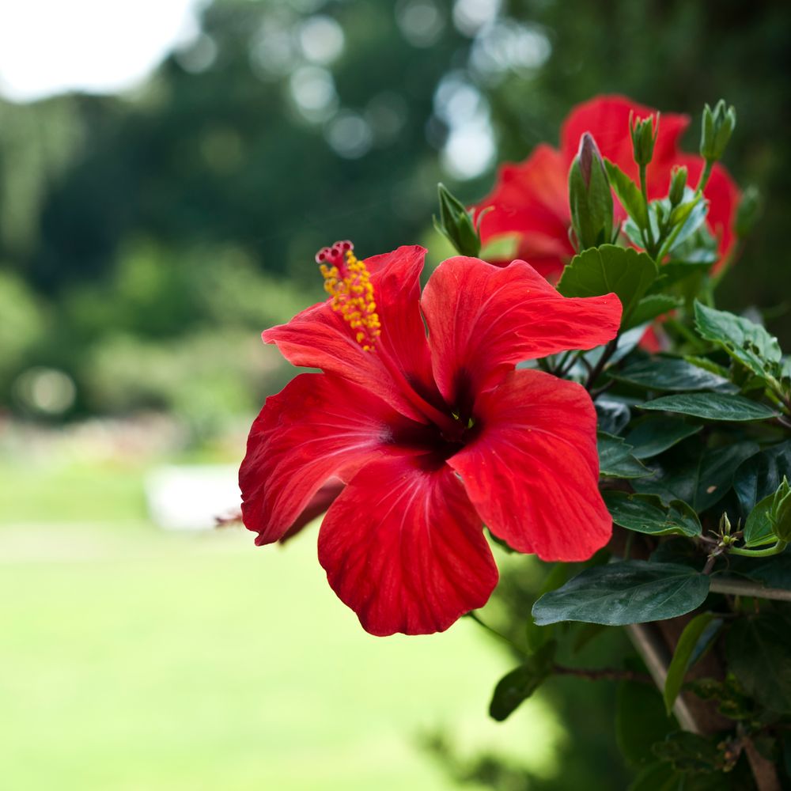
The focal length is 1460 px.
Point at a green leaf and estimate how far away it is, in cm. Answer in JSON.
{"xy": [624, 595], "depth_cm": 44.4}
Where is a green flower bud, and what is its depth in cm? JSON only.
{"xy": [590, 196], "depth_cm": 50.1}
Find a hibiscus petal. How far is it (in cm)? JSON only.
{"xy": [503, 323], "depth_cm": 46.1}
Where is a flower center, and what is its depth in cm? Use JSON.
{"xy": [350, 291], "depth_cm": 47.9}
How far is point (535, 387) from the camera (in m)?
0.441
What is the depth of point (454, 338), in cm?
47.6
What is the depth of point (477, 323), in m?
0.469
